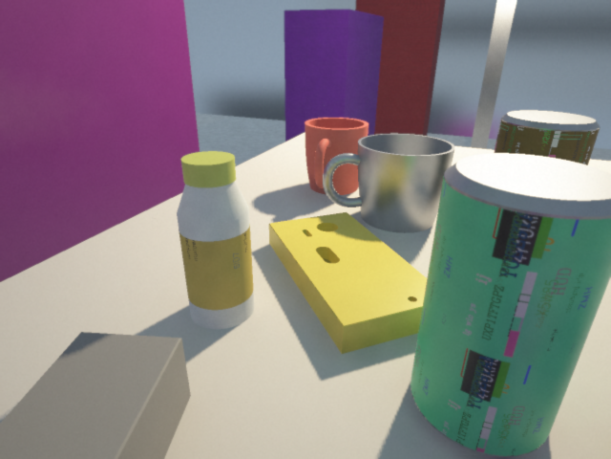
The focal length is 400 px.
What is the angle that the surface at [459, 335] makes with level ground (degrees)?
90
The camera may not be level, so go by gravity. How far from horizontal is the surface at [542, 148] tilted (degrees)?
90
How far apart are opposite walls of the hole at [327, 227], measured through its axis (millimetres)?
19
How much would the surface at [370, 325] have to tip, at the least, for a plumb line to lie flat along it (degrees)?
1
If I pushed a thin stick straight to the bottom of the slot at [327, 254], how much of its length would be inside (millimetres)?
11
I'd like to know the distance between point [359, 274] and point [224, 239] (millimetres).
100
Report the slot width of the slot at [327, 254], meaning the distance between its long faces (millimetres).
12
